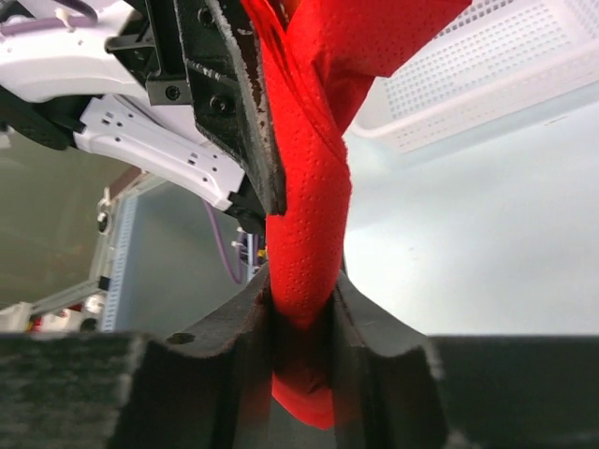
How far away from the viewer does the napkin located at (309,187) sit? I need it in centimeters. Answer: 8.5 cm.
How far off is the spot at (117,80) from whoever took this picture? I need it in centimeters. Answer: 29.9 cm.
does the spot at (244,272) exceed 100 cm in distance from the camera Answer: No.
Tell me which of the spot at (273,165) and the spot at (506,79) sits nearer to the lens. Answer: The spot at (273,165).
Which is nearest the camera out of the spot at (409,272) and the spot at (172,409)? Answer: The spot at (172,409).
